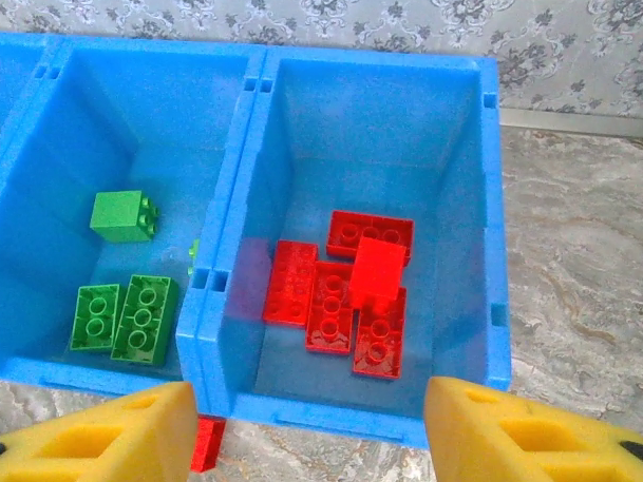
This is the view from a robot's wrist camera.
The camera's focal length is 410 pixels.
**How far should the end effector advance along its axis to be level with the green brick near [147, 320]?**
That'd be 190 millimeters.

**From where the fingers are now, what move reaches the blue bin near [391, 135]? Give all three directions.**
I'd say 68 millimeters right, 10 millimeters up and 266 millimeters forward.

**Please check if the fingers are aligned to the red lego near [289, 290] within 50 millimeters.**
No

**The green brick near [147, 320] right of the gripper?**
No

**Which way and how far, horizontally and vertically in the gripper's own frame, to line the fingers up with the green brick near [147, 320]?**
The alignment correction needed for the green brick near [147, 320] in gripper coordinates is 122 millimeters left and 115 millimeters down.

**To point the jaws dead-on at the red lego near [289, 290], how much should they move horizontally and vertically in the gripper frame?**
In the gripper's frame, pointing the fingers straight at the red lego near [289, 290] calls for a shift of 13 millimeters left and 90 millimeters down.

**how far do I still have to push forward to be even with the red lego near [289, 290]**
Looks like 193 millimeters.

